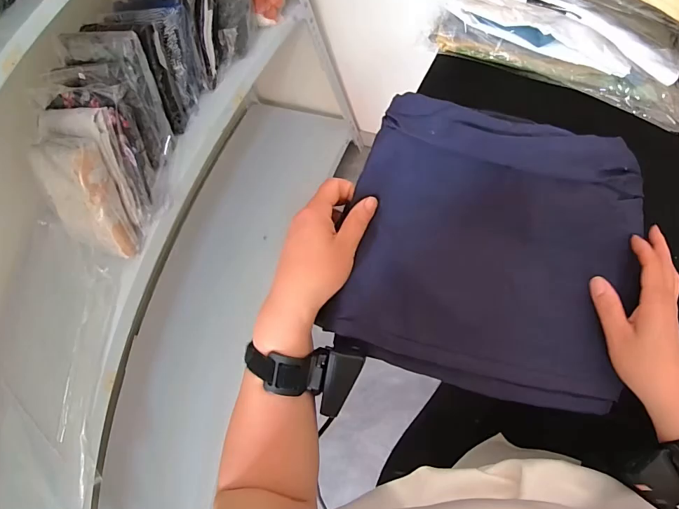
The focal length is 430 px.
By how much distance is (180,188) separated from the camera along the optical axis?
0.71 m

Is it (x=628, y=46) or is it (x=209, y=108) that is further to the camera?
(x=209, y=108)

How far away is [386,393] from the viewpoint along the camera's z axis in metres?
1.08

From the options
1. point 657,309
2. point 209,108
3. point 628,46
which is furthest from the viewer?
point 209,108

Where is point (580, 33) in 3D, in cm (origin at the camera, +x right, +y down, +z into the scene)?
(25.1, -24.6, 37.3)

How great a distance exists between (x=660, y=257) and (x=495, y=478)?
0.24 metres

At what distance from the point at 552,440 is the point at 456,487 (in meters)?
0.22

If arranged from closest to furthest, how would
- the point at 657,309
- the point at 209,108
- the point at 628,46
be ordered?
the point at 657,309, the point at 628,46, the point at 209,108

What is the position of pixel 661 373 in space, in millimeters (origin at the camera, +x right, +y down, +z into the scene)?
(248, 105, 266)

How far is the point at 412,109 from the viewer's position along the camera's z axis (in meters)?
0.37

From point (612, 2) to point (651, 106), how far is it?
0.445 ft

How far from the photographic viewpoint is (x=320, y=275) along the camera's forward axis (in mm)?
360

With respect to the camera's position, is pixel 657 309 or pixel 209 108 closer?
pixel 657 309

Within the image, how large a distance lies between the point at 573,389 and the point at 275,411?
0.26 m

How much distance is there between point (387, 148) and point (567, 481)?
338 mm

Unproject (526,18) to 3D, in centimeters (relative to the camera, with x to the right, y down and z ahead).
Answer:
(19.2, -26.3, 39.3)

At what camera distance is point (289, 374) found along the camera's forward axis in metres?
0.35

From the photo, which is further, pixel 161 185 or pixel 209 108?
pixel 209 108

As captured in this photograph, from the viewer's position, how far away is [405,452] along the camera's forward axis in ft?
1.78

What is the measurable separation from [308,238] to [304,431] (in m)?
0.17

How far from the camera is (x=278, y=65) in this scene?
111.8cm

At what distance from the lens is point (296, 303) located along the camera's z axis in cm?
35.5

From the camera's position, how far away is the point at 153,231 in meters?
0.68
